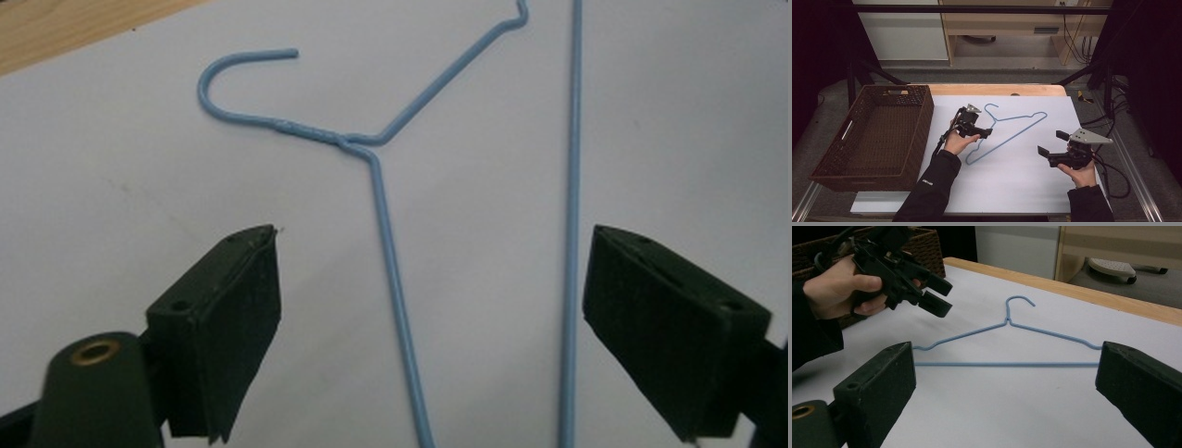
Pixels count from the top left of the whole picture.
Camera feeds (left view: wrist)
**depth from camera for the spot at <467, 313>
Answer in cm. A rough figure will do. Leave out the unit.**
17

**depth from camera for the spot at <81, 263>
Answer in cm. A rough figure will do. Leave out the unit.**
17

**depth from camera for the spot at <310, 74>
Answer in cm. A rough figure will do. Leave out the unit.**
23

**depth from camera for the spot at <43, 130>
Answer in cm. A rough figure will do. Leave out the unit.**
19

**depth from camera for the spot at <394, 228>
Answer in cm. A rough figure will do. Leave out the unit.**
19

